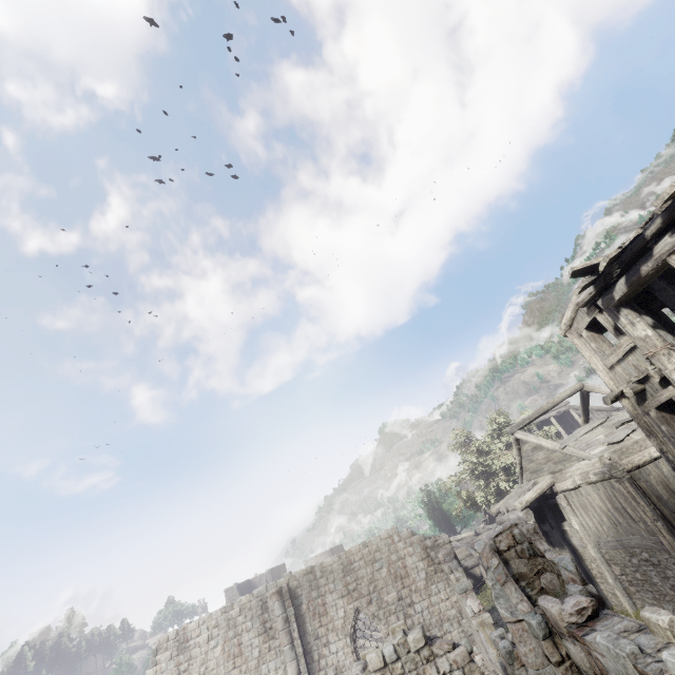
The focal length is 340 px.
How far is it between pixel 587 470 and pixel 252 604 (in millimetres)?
18965

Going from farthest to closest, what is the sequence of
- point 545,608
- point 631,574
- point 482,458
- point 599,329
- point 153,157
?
point 153,157, point 482,458, point 631,574, point 599,329, point 545,608

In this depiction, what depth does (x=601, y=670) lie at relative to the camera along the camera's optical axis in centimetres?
487

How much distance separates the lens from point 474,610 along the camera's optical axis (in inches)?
604

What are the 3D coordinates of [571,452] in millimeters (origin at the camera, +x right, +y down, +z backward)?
(10177, 5031, -14703)

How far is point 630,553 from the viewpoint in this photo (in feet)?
44.0

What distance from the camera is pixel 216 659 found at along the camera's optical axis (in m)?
18.4

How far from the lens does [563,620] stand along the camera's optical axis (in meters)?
5.61

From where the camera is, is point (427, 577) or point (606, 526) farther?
point (427, 577)

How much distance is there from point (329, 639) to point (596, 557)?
14025mm

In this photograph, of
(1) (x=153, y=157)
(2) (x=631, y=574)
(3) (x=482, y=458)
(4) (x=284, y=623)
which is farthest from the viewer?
(1) (x=153, y=157)

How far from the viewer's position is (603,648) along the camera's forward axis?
452 cm

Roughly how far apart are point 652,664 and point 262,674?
2128 cm

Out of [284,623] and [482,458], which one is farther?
[482,458]

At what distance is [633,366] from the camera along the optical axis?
982 cm

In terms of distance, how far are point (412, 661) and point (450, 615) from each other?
393 inches

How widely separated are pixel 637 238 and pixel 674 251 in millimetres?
755

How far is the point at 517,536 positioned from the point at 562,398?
45.1 ft

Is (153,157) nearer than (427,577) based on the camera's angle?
No

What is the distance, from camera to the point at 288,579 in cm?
1977

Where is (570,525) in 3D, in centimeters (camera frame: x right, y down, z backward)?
(1147, 928, -1664)

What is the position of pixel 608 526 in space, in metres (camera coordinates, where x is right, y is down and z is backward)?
(11.31, 7.91, -14.11)

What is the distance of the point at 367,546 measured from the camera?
20.1 metres
